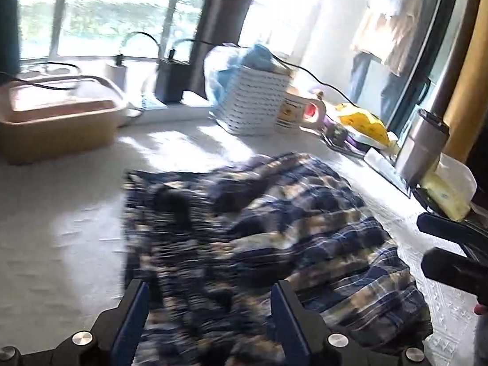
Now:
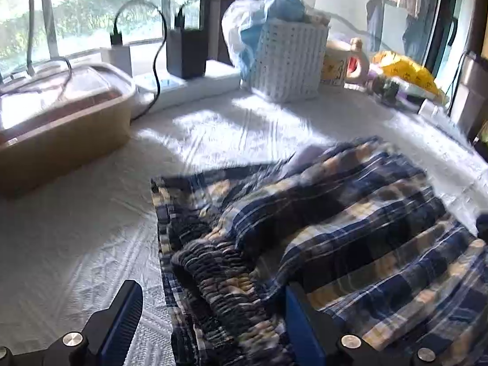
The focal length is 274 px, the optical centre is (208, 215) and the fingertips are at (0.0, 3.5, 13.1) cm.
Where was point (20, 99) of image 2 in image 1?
[38, 91]
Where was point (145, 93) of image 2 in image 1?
[133, 109]
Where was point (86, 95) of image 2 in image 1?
[89, 101]
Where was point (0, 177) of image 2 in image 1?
[9, 146]
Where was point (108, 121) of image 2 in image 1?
[101, 124]
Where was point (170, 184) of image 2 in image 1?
[141, 175]
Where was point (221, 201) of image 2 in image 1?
[173, 193]
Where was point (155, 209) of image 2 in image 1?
[126, 192]
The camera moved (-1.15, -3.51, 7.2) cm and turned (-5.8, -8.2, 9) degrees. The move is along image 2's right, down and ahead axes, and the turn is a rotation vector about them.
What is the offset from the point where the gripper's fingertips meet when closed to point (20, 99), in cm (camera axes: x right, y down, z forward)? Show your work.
Same point in image 1: (38, 91)
Lens distortion: too large to triangulate
Depth ~ 19.1 cm
Right of the camera ~ -17.3 cm
Down from the camera ~ -10.7 cm
Offset = (right, down, depth) - fingertips = (-17.3, -10.7, 19.1) - (0.0, 3.5, 13.1) = (-17.3, -14.2, 6.0) cm
Between the fingers? no
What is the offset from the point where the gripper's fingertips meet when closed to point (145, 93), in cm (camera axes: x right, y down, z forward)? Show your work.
Same point in image 1: (133, 109)
Lens distortion: too large to triangulate
Depth ~ 28.5 cm
Right of the camera ~ -7.2 cm
Down from the camera ~ -14.0 cm
Offset = (right, down, depth) - fingertips = (-7.2, -14.0, 28.5) - (0.0, 3.5, 13.1) = (-7.2, -17.5, 15.4) cm
Between the fingers? no
